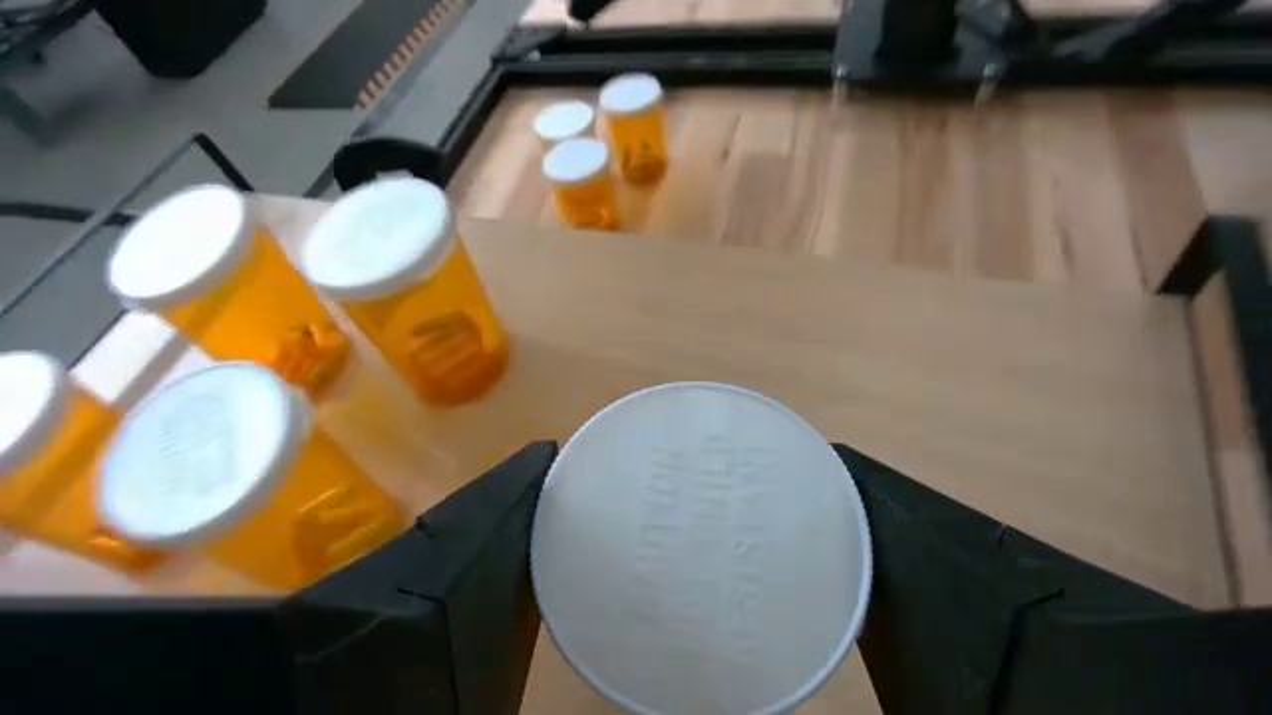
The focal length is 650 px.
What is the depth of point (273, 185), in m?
2.133
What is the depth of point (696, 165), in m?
0.502
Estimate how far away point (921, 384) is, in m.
0.200
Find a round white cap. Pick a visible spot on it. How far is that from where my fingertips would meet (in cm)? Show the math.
Where the fingertips would meet: at (699, 475), depth ≈ 11.0 cm
Round white cap: at (183, 247), depth ≈ 19.1 cm
Ahead = object depth − fingertip depth = 19.1 − 11.0 = 8.1 cm
Right of the fingertips ≈ -14.7 cm
Down from the fingertips ≈ -5.4 cm
Distance = √(ahead² + right² + down²) = √(8.1² + (-14.7)² + (-5.4)²) = 17.6 cm
